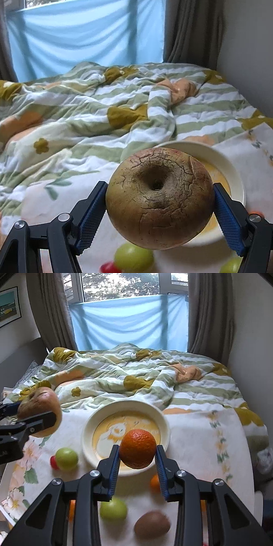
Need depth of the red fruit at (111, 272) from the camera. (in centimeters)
about 17.2 cm

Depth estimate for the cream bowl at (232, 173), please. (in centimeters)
about 27.1 cm

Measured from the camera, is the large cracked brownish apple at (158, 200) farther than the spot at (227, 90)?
no

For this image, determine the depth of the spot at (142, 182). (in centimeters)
about 9.5 cm

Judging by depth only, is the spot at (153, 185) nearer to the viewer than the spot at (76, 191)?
yes

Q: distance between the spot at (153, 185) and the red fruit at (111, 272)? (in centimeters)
about 18.0 cm

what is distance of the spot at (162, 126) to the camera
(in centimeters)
about 58.8 cm

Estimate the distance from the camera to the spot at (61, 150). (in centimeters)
about 60.6 cm

